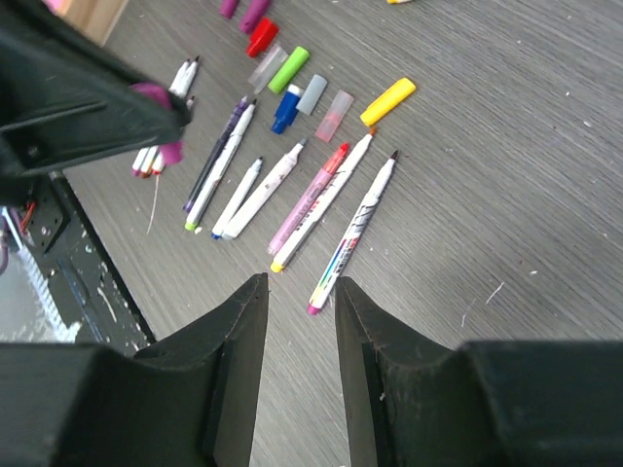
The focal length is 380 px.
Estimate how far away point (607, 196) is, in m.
0.213
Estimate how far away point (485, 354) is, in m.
0.034
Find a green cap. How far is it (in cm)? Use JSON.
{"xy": [297, 58], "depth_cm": 30.7}
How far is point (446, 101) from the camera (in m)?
0.258
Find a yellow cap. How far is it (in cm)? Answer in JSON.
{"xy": [403, 88], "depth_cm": 26.2}
